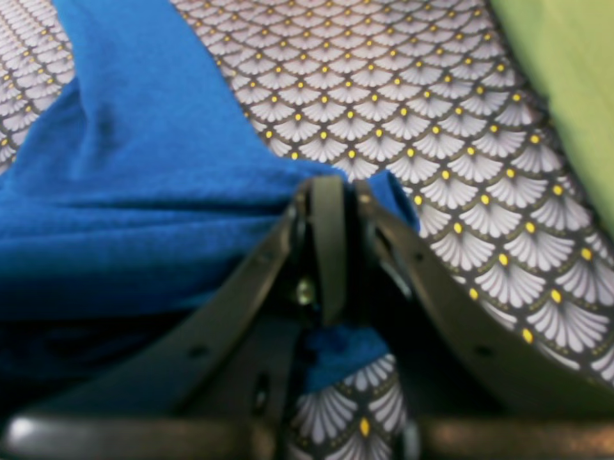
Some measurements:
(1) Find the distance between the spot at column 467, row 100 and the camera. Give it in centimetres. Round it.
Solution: 25
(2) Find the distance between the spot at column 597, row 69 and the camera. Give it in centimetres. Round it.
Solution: 22
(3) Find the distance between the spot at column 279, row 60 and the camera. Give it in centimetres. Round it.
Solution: 31
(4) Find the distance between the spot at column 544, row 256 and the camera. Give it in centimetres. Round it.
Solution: 17
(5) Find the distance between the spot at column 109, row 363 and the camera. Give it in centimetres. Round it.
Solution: 16
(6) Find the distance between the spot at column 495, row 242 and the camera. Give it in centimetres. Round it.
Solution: 18
